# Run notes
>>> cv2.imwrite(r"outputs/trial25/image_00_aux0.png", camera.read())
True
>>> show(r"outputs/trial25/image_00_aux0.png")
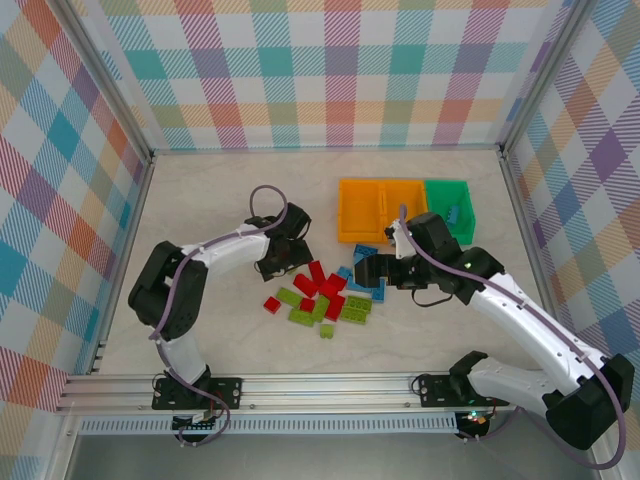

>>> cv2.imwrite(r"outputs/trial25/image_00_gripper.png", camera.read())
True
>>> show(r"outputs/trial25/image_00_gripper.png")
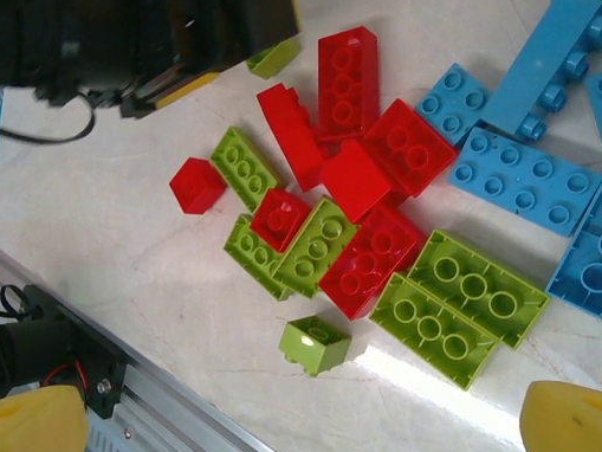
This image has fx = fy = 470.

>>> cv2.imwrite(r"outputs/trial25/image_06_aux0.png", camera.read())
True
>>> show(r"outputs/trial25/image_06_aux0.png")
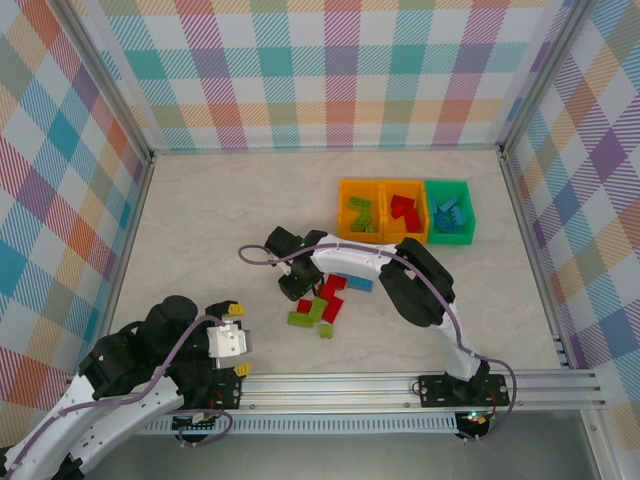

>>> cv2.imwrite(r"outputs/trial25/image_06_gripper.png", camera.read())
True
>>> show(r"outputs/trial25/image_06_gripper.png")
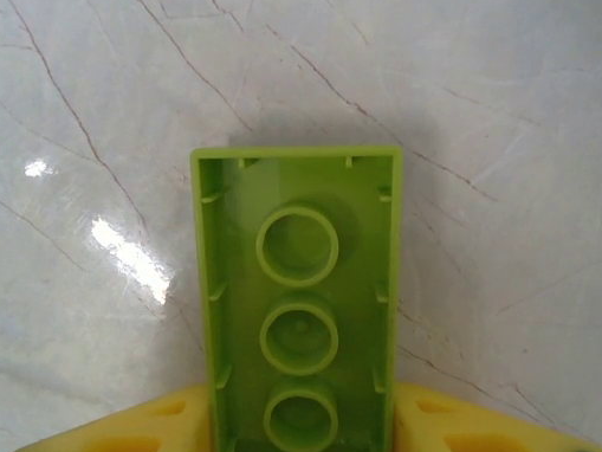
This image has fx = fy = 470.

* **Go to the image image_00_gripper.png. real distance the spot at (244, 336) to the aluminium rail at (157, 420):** 13.4 centimetres.
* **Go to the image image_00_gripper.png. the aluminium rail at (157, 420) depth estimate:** 40.5 centimetres.
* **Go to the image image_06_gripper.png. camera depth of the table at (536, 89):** 7.8 centimetres.
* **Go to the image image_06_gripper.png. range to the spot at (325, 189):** 7.7 centimetres.
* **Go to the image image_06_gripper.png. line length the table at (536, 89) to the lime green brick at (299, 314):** 5.5 centimetres.
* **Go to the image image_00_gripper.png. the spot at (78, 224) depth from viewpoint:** 48.6 centimetres.
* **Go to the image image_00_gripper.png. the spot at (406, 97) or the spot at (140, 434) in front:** The spot at (406, 97).
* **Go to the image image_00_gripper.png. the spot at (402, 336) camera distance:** 25.5 centimetres.
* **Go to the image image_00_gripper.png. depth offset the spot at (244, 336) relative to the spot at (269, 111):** 4.8 centimetres.
